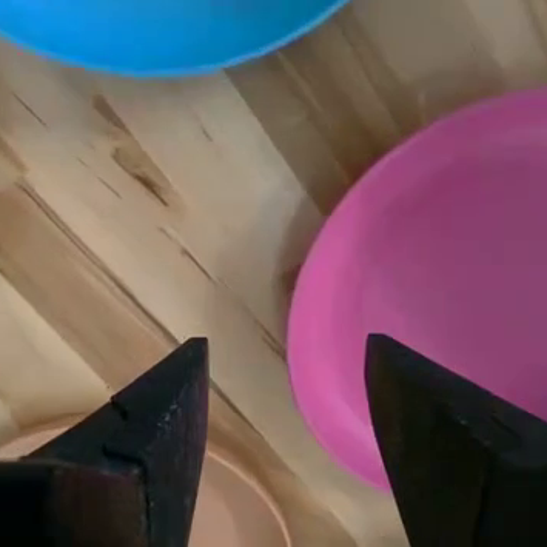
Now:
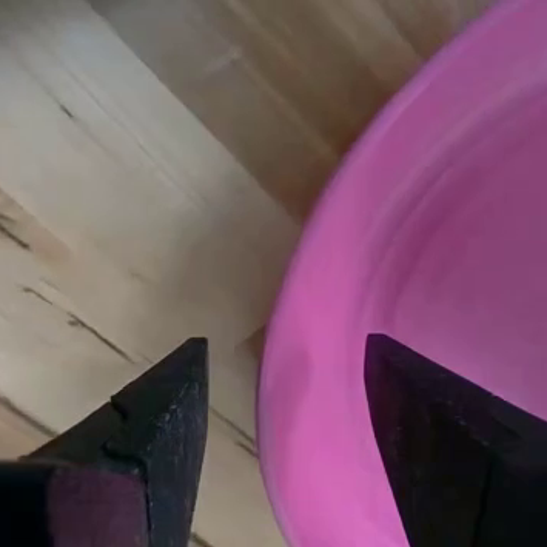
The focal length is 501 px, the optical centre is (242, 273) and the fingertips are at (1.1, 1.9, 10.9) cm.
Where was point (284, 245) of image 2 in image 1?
[311, 224]
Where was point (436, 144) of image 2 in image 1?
[403, 180]
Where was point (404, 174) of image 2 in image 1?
[384, 194]
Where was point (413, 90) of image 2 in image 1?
[400, 148]
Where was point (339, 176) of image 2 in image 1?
[351, 191]
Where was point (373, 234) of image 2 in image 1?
[363, 224]
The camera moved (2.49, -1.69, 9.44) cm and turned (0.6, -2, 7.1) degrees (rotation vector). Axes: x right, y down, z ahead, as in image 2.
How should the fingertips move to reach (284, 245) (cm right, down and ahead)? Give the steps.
Match in image 1: (311, 224)
Lens distortion: small
Corrected for the turn = (311, 224) rotated by (-0.6, 2, -7.1) degrees = (322, 220)
Disparity in x = 322 - 284 = 38 px
Pixels from centre = 322 - 242 = 80 px
Depth = (focal length * move right - pixels from centre * move ahead) / disparity = (501 * 2.49 - 80 * 9.44) / 38 = (1247.49 - 755.2) / 38 = 492.29 / 38 = 13.0 cm
Right of the camera = (x - centre x) * depth / focal length = (284 - 242) * 13.0 / 501 = 1.1 cm
Down from the camera = (y - centre y) * depth / focal length = (245 - 273) * 13.0 / 501 = -0.7 cm
Offset = (right, down, depth) - fingertips = (1.1, -0.7, 13.0) - (1.1, 1.9, 10.9) = (0.0, -2.6, 2.1) cm
Between the fingers? no
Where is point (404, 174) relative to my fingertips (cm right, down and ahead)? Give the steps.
Match in image 1: (384, 194)
Lens distortion: small, but the parallax is too slight for a reliable depth
Depth ≈ 10.9 cm
Right of the camera = (x - centre x) * depth / focal length = (404 - 242) * 10.9 / 501 = 3.5 cm
Down from the camera = (y - centre y) * depth / focal length = (174 - 273) * 10.9 / 501 = -2.2 cm
Offset = (right, down, depth) - fingertips = (3.5, -2.2, 10.9) - (1.1, 1.9, 10.9) = (2.4, -4.1, 0.0) cm
Between the fingers? no
